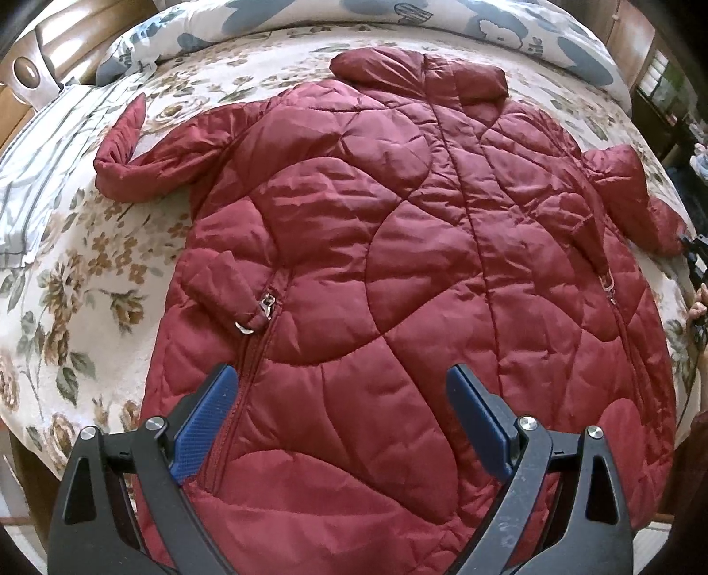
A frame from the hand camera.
From the camera's point of view, is pixel (154, 291) or pixel (369, 295) farther away? Reply in plain English.
Pixel (154, 291).
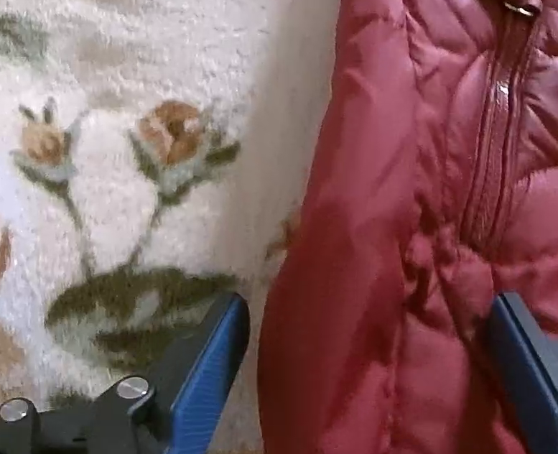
From the camera's point of view, is pixel (469, 118) or pixel (487, 9) farther away? Reply in plain English.
Pixel (487, 9).
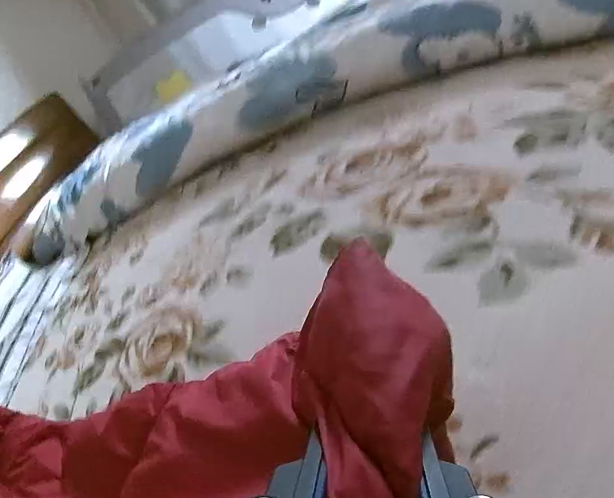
From the camera's point of view, is pixel (307, 227) or pixel (388, 353) farther away? Reply in plain English.
Pixel (307, 227).
